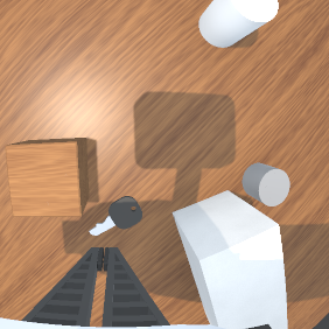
depth of the surface at [51, 1]
a. 15.9 cm
b. 28.3 cm
Answer: a
Is it the key @ [120, 216] or the block @ [48, 178] that's farther from the camera?
a. the key
b. the block
Answer: a
So which is further, the surface at [305, 258] or the surface at [146, 28]?
a. the surface at [146, 28]
b. the surface at [305, 258]
Answer: b
